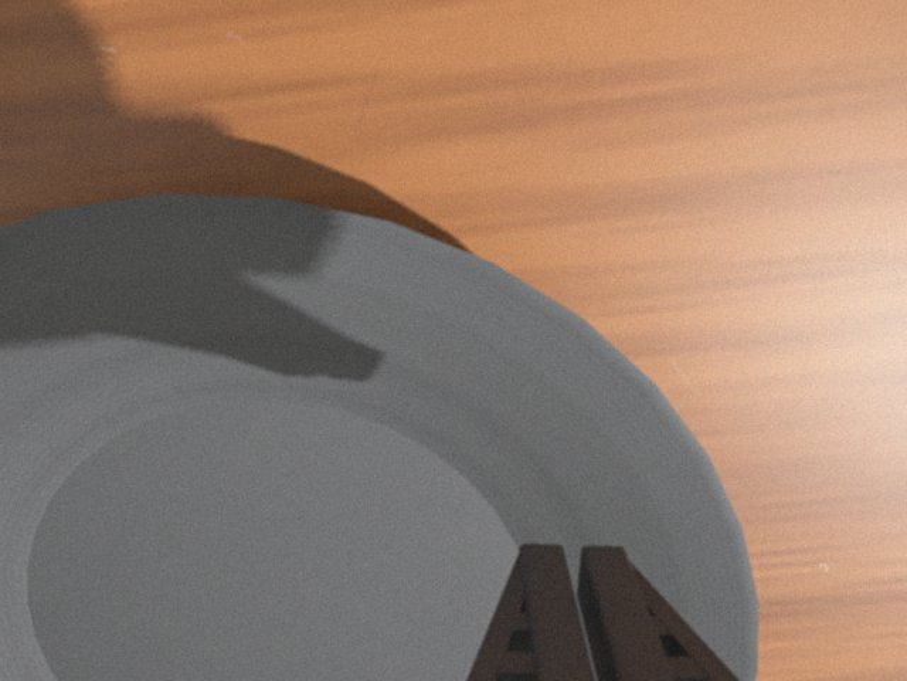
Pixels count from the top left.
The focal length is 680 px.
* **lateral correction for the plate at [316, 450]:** left
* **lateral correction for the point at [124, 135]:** left
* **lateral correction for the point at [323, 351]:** left
